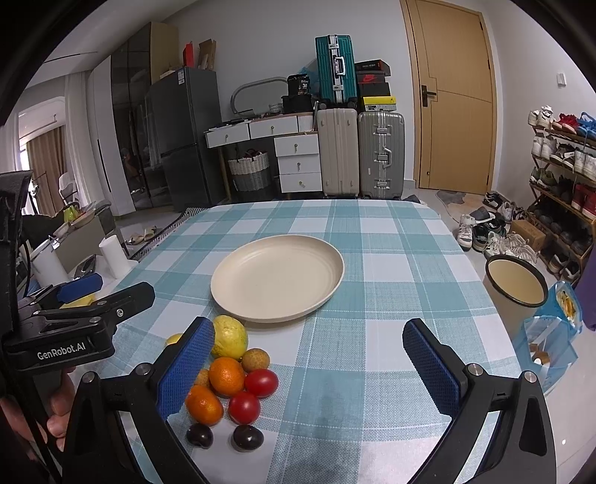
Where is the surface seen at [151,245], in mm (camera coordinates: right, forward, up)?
(-1250, 1509, 95)

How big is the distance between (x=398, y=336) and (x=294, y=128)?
169.8 cm

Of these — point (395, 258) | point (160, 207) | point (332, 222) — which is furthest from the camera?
point (160, 207)

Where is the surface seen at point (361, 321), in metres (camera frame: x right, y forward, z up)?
(0.064, 0.266, -0.077)

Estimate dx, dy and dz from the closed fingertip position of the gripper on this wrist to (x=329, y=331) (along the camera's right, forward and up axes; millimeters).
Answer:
(22, 129, -49)

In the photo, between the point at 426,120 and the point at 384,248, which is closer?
the point at 384,248

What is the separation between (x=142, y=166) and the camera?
6.372ft

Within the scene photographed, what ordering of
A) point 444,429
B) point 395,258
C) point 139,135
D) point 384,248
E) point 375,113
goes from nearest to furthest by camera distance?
point 444,429
point 395,258
point 384,248
point 375,113
point 139,135

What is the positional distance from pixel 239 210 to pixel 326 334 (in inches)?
18.95

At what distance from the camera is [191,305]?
31.3 cm

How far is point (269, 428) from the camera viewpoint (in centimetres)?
16.4

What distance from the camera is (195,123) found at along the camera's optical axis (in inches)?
61.56

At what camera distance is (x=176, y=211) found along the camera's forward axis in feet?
6.91

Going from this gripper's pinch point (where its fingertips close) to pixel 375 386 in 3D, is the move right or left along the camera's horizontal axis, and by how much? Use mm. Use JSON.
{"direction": "right", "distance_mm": 64}

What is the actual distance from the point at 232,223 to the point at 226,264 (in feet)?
0.74

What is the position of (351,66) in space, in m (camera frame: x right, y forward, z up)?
(0.310, 1.211, 1.399)

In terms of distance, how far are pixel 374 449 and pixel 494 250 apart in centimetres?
131.6

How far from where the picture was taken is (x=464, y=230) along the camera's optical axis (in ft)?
3.68

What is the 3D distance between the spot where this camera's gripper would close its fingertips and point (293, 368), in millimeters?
122

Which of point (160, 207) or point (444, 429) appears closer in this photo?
point (444, 429)

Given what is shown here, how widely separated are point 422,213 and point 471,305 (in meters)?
0.31

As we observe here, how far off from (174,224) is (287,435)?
2.10 m

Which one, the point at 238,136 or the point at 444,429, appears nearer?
the point at 444,429

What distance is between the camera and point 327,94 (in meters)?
1.38

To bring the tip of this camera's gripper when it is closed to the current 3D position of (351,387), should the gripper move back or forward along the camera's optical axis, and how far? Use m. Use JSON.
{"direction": "forward", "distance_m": 0.066}

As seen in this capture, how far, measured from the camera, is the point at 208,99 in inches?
64.65

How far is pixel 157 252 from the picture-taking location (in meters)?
0.47
